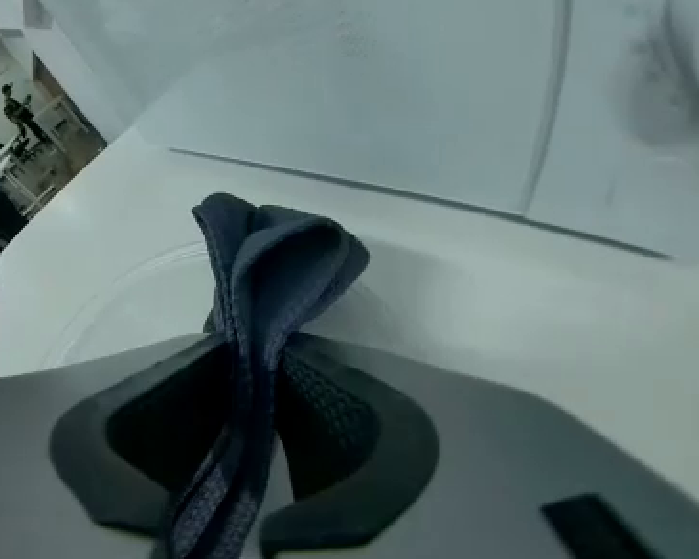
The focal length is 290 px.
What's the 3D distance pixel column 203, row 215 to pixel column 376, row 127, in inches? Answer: Approximately 3.5 inches.
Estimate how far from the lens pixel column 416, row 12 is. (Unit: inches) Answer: Approximately 2.8 inches.
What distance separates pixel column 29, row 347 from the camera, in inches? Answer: Approximately 7.0 inches.
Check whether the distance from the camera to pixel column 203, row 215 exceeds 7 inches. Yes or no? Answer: No.
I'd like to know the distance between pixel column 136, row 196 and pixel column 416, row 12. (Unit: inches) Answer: Approximately 12.7 inches.
